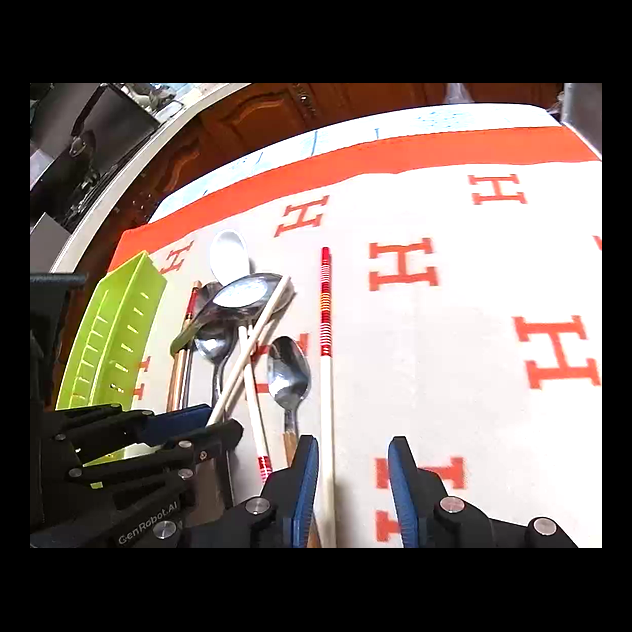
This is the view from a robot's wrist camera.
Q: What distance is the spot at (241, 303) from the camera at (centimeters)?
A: 22.2 cm
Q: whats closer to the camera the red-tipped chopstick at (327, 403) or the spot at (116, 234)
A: the red-tipped chopstick at (327, 403)
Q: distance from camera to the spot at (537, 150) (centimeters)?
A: 22.4 cm
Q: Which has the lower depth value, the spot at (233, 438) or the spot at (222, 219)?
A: the spot at (233, 438)
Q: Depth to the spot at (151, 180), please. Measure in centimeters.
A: 67.0 cm
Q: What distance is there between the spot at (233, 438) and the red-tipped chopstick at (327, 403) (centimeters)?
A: 6.5 cm
